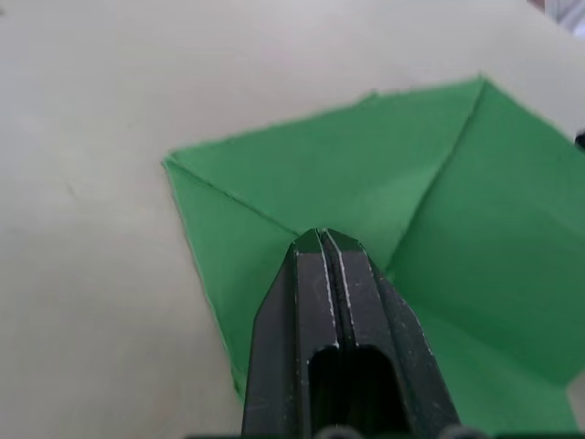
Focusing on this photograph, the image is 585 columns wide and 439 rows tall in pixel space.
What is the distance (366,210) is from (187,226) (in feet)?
0.17

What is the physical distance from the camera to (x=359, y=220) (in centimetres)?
10.5

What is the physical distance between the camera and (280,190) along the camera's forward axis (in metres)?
0.11

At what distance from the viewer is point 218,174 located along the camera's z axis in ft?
0.35

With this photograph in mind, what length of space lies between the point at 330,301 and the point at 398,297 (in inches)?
0.51

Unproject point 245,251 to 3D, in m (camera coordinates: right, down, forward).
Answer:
(-0.013, 0.009, 0.098)

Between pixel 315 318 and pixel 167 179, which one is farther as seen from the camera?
pixel 167 179

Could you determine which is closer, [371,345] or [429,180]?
[371,345]

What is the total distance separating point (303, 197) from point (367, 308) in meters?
0.05

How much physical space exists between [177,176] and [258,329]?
2.41 inches

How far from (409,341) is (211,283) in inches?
2.21

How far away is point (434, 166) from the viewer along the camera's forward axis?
11.4 cm

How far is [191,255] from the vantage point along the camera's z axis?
101 millimetres

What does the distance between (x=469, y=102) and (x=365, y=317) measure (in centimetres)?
9.5

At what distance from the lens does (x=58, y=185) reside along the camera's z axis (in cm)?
10.7

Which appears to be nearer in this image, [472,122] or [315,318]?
[315,318]

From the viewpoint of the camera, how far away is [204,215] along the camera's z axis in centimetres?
10.1

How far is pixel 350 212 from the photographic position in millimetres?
106

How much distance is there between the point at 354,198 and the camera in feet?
0.36

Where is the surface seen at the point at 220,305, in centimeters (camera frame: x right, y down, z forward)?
(-1.9, 2.3, 9.6)

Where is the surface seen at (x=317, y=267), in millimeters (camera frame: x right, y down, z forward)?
(5, 9, 69)
